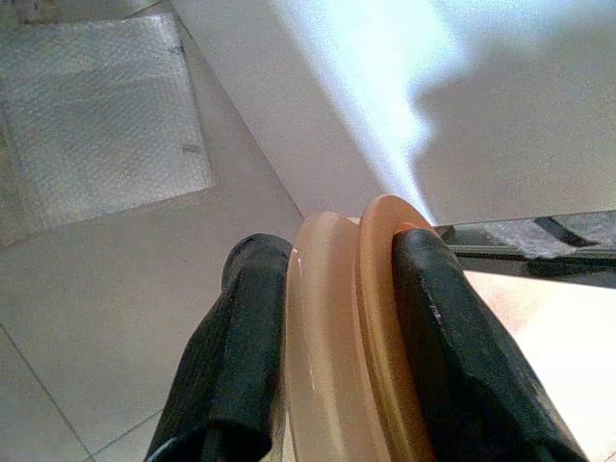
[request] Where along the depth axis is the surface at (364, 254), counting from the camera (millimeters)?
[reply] I'd say 83 mm.
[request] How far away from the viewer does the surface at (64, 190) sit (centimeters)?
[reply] Estimated at 59.1 cm.
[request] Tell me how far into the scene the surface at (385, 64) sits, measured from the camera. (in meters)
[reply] Roughly 0.237 m.
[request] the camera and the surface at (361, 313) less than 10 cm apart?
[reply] yes
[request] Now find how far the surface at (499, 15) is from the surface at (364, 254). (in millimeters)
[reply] My estimate is 130 mm.
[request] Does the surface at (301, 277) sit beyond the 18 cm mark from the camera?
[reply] no
